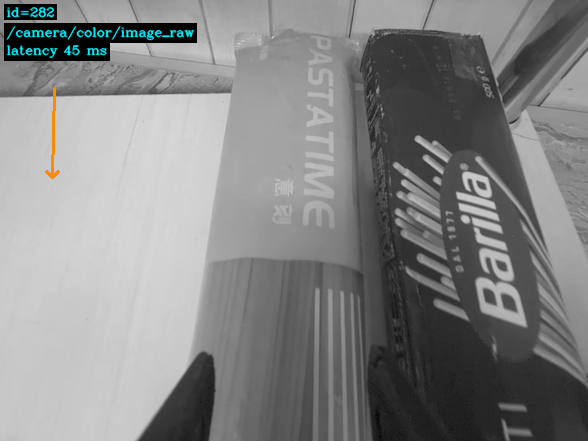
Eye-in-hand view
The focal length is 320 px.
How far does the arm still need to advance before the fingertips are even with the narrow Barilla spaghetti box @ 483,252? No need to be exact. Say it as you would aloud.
four centimetres

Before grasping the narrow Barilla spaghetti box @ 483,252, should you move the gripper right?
yes

